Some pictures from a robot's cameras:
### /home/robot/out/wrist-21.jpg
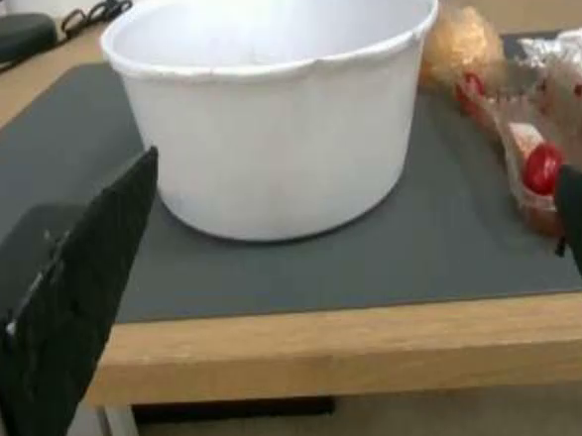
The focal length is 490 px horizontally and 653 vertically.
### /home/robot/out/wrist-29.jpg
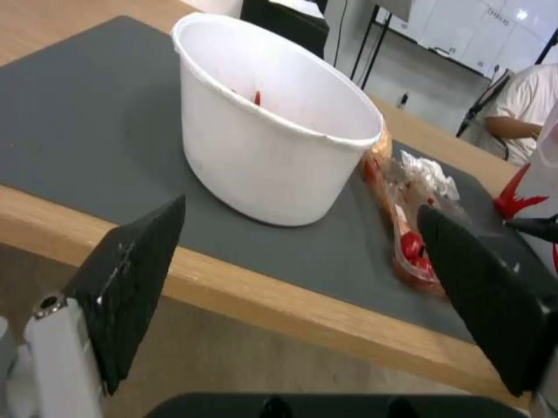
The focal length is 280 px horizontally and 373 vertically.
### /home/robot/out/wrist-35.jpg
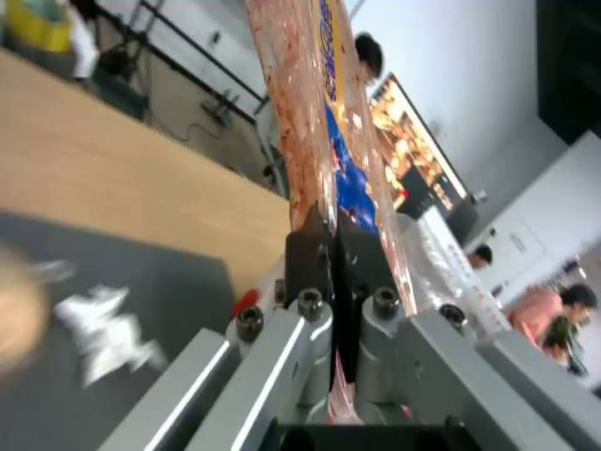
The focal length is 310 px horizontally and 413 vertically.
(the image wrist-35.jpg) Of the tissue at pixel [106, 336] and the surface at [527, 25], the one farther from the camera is the surface at [527, 25].
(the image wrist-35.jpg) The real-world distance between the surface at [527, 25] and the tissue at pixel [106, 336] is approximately 477.5 cm.
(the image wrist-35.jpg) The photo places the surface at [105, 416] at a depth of 30.4 cm.
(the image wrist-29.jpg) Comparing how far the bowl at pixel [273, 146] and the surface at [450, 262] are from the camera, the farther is the bowl at pixel [273, 146].
